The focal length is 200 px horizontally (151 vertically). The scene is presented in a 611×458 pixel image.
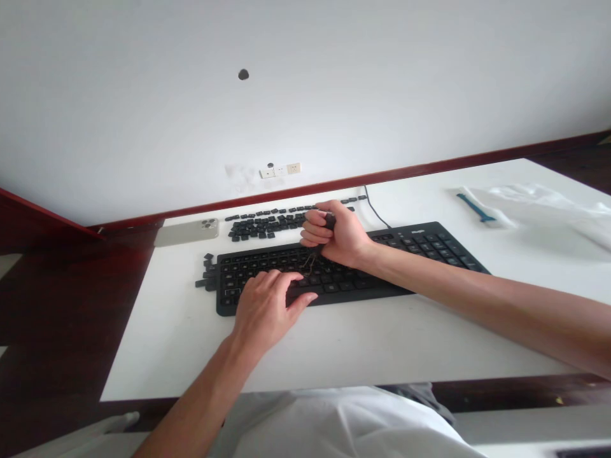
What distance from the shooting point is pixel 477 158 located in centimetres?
149.7

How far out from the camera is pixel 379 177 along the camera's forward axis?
1.463 m

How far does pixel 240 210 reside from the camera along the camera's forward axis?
483mm

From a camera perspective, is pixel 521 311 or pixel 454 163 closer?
pixel 521 311

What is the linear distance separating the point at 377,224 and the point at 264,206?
0.259m

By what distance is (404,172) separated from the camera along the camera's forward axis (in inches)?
57.23

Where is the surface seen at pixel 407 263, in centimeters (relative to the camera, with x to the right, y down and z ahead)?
(12.0, 5.5, 27.4)

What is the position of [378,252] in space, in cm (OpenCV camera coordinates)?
(8.9, 4.0, 27.6)

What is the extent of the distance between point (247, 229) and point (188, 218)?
0.189m

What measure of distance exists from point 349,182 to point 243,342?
1.352m

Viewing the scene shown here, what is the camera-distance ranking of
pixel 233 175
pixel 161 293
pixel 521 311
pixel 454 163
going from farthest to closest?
1. pixel 454 163
2. pixel 233 175
3. pixel 161 293
4. pixel 521 311

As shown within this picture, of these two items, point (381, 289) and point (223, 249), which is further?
point (223, 249)

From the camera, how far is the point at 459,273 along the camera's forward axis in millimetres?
273

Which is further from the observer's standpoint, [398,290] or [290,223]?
[290,223]

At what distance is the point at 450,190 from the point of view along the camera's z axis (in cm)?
49.1

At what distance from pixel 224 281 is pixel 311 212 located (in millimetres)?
231

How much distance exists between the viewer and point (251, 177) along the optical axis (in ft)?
4.216

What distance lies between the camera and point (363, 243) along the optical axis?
10.94 inches

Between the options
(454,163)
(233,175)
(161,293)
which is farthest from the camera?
(454,163)

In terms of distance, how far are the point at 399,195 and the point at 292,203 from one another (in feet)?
0.773

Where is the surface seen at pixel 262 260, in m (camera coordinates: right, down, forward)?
(-0.085, 0.079, 0.372)

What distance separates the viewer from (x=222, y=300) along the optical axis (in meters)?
0.324

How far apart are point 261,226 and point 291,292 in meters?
0.198
